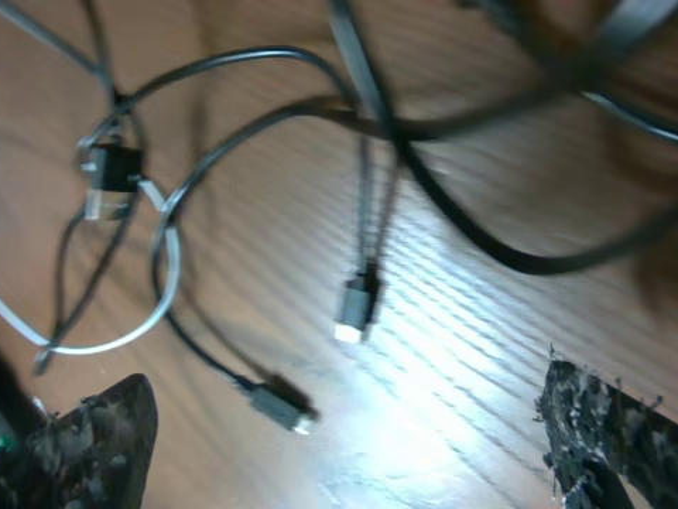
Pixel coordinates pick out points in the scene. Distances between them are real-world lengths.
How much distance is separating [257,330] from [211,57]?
0.11 metres

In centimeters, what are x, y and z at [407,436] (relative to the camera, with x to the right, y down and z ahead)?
(2.4, 6.4, 16.2)

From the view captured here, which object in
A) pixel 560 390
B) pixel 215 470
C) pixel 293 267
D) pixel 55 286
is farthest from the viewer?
pixel 55 286

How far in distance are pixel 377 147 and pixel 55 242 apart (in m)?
0.21

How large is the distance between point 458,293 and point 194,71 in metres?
0.13

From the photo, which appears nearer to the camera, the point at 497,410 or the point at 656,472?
the point at 656,472

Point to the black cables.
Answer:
(367, 200)

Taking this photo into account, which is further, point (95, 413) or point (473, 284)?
point (473, 284)

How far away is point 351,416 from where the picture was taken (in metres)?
0.17

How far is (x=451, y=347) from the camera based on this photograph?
14.6 cm

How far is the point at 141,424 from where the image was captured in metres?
0.09

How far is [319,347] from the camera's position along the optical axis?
0.17m

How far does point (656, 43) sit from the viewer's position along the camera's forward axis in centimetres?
10.3

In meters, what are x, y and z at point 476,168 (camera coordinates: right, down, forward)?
(0.039, -0.024, 0.130)

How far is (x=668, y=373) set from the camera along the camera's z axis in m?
0.12

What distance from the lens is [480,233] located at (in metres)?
0.13

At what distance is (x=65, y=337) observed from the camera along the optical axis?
282 millimetres

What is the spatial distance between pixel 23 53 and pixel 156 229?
0.425 feet
